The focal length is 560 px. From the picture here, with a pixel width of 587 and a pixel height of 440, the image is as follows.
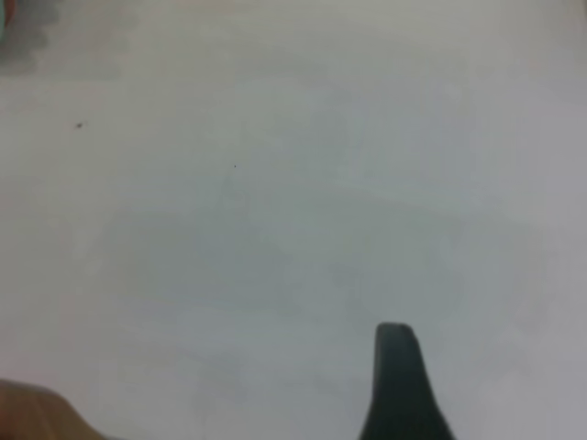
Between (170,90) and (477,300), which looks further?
(170,90)

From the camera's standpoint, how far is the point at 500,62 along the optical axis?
60.7 cm

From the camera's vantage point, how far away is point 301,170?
52.3 cm

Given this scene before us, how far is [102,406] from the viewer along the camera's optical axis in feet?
1.339

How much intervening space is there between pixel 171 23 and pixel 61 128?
17.7 centimetres

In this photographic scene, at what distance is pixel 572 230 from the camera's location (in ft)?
1.643

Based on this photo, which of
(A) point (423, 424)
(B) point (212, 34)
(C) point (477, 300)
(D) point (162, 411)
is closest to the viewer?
(A) point (423, 424)

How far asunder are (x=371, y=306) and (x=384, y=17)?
1.164 ft

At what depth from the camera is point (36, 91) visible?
0.560m

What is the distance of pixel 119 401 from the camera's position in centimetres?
41.0

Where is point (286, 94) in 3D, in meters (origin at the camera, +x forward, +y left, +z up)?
(0.571, 0.002, 0.133)

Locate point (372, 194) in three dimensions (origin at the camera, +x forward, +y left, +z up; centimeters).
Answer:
(51.2, -7.8, 2.8)

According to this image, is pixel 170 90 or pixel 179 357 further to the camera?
pixel 170 90

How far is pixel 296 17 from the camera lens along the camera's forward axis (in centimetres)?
63.1

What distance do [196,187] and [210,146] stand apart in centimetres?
4.9

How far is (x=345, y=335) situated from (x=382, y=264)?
0.237 feet

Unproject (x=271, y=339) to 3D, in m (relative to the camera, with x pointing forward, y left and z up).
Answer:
(0.438, 0.013, -0.090)

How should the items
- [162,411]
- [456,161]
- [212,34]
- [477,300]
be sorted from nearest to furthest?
[162,411], [477,300], [456,161], [212,34]

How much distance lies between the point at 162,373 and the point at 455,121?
36.7 centimetres

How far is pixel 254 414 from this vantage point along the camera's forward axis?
1.343 ft

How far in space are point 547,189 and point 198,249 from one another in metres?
0.325

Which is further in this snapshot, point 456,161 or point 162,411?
point 456,161

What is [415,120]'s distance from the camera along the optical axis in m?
0.560
